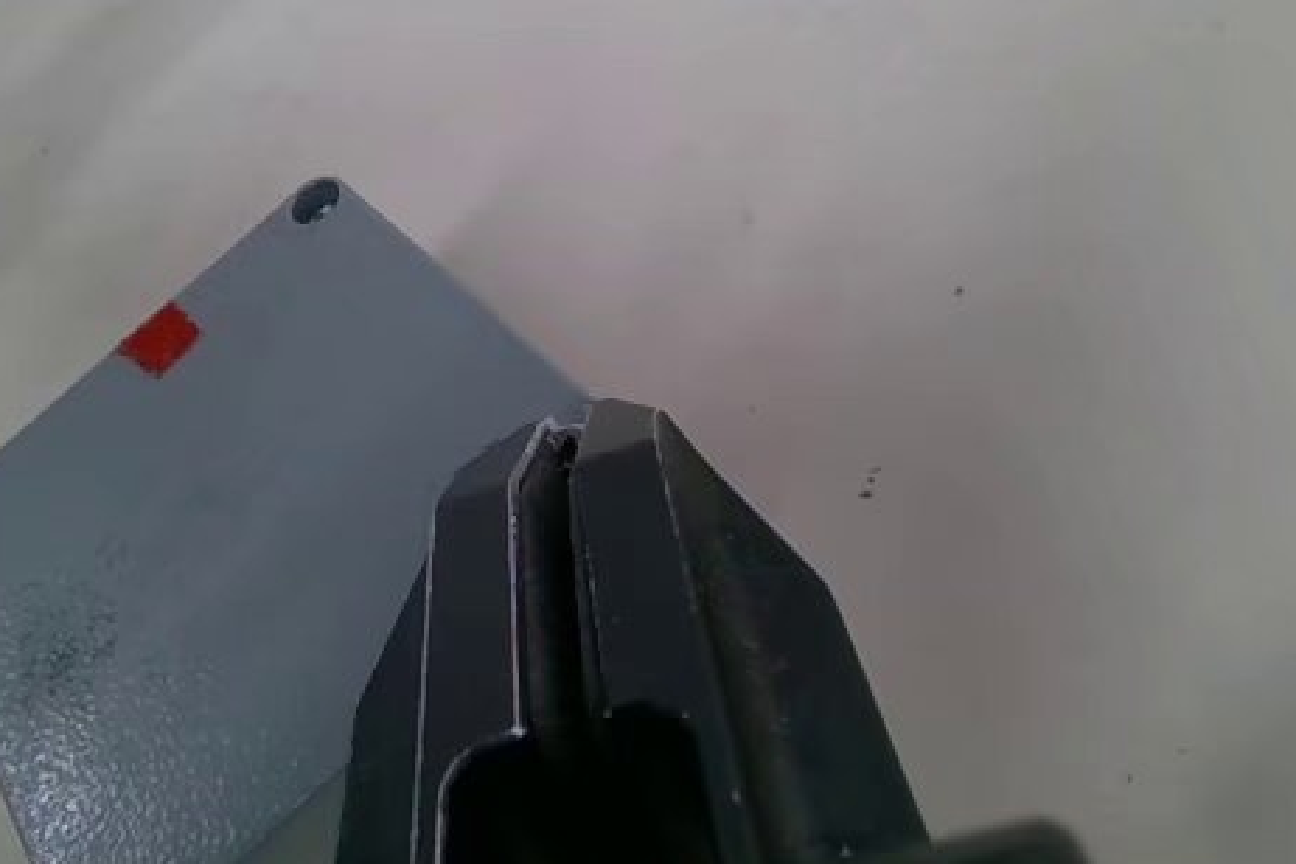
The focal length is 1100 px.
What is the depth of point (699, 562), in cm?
6.8
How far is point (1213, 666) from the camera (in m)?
0.134
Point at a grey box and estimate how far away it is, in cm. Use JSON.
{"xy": [166, 584], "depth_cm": 11.6}
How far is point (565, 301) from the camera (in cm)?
18.5
